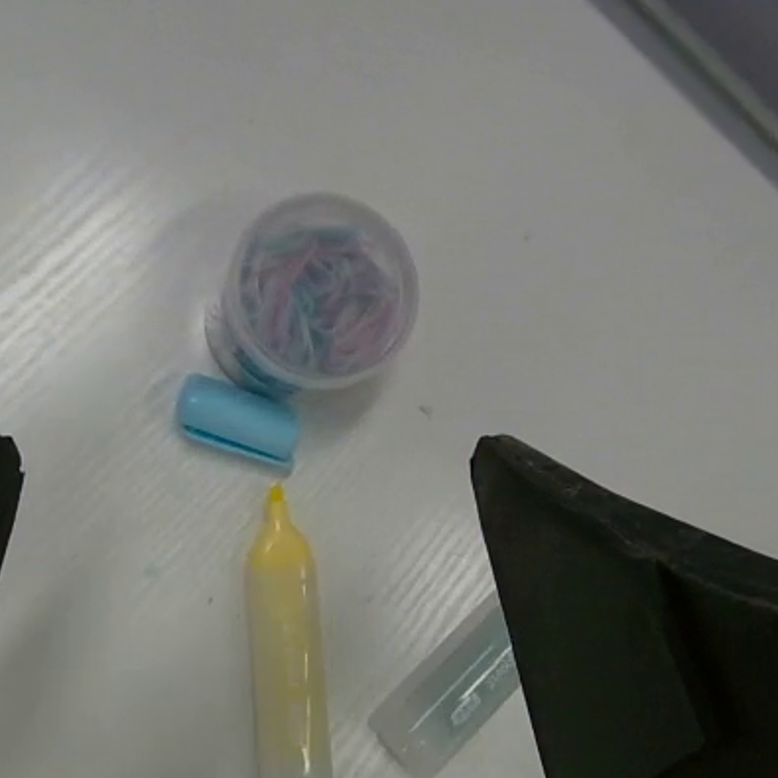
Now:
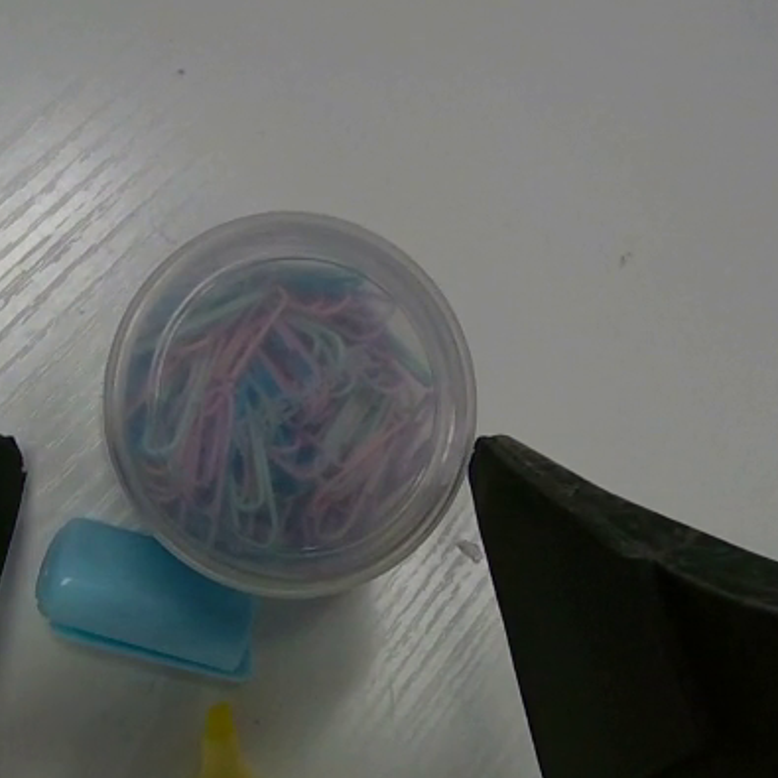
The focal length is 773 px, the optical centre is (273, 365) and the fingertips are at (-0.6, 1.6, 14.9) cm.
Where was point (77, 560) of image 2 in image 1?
[198, 391]
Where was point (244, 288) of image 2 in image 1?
[294, 237]
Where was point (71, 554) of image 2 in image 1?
[194, 388]
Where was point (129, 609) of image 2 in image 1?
[226, 419]
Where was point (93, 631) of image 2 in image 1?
[208, 431]
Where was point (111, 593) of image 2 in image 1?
[217, 409]
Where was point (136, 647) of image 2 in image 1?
[231, 442]
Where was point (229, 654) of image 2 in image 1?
[283, 447]
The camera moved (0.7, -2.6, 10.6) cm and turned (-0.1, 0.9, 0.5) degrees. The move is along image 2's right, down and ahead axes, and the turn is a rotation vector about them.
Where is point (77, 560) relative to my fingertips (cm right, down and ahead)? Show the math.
Same point in image 1: (198, 391)
Lens distortion: small
With the camera's turn undone = (198, 391) rotated by (0.1, -0.9, -0.5) degrees = (186, 390)
Disparity in y = 390 − 560 = -170 px
Pixels from centre = 390 − 365 = 25 px
Depth = (focal length × move down − pixels from centre × move ahead) ÷ disparity = (773 × (-2.6) − 25 × 10.6) ÷ (-170) = (-2009.8 − 265) ÷ (-170) = -2274.8 ÷ (-170) = 13.4 cm
Right of the camera = (x − centre x) × depth ÷ focal length = (77 − 273) × 13.4 ÷ 773 = -3.4 cm
Down from the camera = (y − centre y) × depth ÷ focal length = (560 − 365) × 13.4 ÷ 773 = 3.4 cm
From the fingertips = (right, down, depth) − fingertips = (-3.4, 3.4, 13.4) − (-0.6, 1.6, 14.9) = (-2.8, 1.8, -1.5) cm
If I closed now, would that point be between the fingertips? maybe
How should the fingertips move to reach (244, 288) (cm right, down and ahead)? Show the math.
Same point in image 1: (294, 237)
Lens distortion: small
With the camera's turn undone = (294, 237) rotated by (0.1, -0.9, -0.5) degrees = (281, 236)
Disparity in y = 236 − 288 = -52 px
Pixels from centre = 236 − 365 = -129 px
Depth = (focal length × move down − pixels from centre × move ahead) ÷ disparity = (773 × (-2.6) − (-129) × 10.6) ÷ (-52) = (-2009.8 − (-1367.4)) ÷ (-52) = -642.4 ÷ (-52) = 12.4 cm
Right of the camera = (x − centre x) × depth ÷ focal length = (244 − 273) × 12.4 ÷ 773 = -0.5 cm
Down from the camera = (y − centre y) × depth ÷ focal length = (288 − 365) × 12.4 ÷ 773 = -1.2 cm
From the fingertips = (right, down, depth) − fingertips = (-0.5, -1.2, 12.4) − (-0.6, 1.6, 14.9) = (0.1, -2.8, -2.5) cm
If I closed now, would that point be between the fingertips? no
